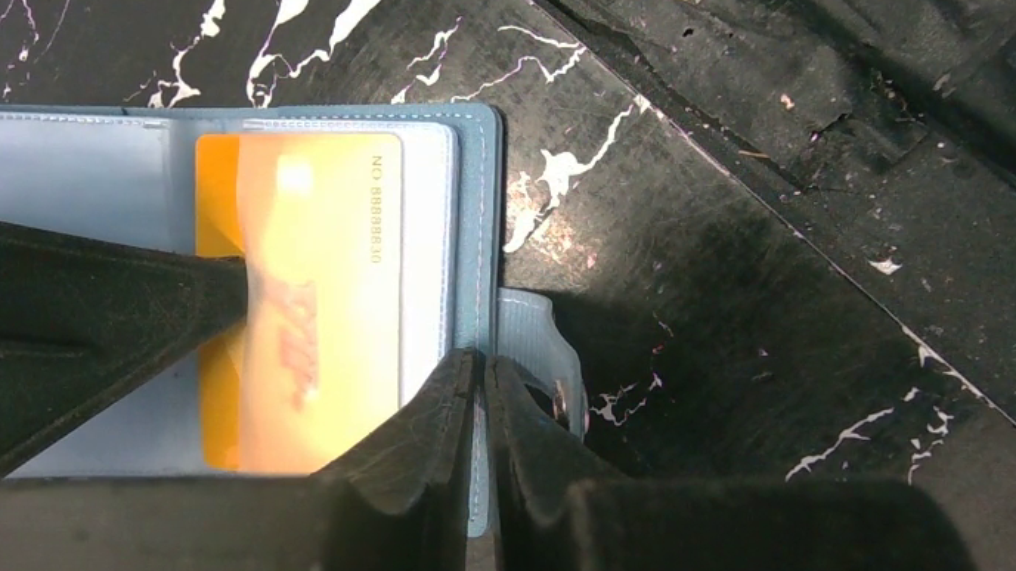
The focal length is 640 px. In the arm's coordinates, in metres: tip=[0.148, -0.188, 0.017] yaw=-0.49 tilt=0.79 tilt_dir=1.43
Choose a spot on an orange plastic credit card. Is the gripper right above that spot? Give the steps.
Orange plastic credit card: at (297, 189)
Going straight down, the gripper lands at: (481, 363)
Error right in the image ≈ -0.044 m
Error up in the image ≈ 0.041 m
Image right, in the arm's axes = (cos(yaw), sin(yaw)) = (cos(-0.49), sin(-0.49)) = (0.882, -0.471)
Image up, in the arm's axes = (-sin(yaw), cos(yaw)) = (0.471, 0.882)
Move = error right · image right + error up · image up = -0.044 · (0.882, -0.471) + 0.041 · (0.471, 0.882) = (-0.019, 0.057) m
Target = tip + move = (0.148, -0.188) + (-0.019, 0.057) = (0.129, -0.131) m
Length of the move = √((-0.019)² + 0.057²) = 0.060 m
Lined up (within 0.02 m)? 0.060 ≥ 0.02, so no
